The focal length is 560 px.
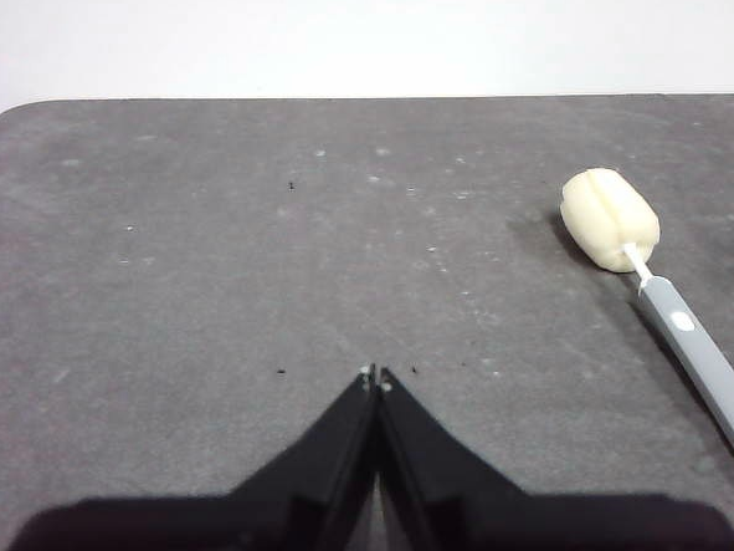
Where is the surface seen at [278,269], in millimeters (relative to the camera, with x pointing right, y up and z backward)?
(-61, 4, -389)

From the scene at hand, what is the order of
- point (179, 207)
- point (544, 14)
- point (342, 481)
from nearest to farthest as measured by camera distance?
point (342, 481)
point (179, 207)
point (544, 14)

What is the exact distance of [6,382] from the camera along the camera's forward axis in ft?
0.968

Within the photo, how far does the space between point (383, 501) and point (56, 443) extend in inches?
8.22

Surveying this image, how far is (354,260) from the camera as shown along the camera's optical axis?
0.401 metres

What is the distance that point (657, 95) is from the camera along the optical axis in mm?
763

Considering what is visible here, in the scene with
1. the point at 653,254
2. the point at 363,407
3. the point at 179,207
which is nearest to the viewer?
the point at 363,407

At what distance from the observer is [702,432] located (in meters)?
0.272

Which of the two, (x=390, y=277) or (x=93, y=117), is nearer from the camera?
(x=390, y=277)

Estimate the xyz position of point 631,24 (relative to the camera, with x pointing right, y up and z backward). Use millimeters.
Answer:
(336, 319, -713)

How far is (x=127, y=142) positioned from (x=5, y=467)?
411 mm

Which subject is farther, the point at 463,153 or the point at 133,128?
the point at 133,128

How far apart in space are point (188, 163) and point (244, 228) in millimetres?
146

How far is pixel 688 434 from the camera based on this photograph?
0.887 feet

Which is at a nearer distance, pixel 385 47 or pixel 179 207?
pixel 179 207

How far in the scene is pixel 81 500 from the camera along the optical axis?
0.238 meters

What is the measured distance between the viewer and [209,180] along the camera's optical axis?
1.672 feet

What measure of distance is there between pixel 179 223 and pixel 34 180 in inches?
6.44

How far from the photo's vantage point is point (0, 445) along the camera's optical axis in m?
0.261

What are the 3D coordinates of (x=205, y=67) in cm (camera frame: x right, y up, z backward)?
(-19.8, 25.5, -69.8)

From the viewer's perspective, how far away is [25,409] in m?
0.279

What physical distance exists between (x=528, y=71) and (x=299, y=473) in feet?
2.452

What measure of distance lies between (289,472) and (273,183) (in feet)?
1.461
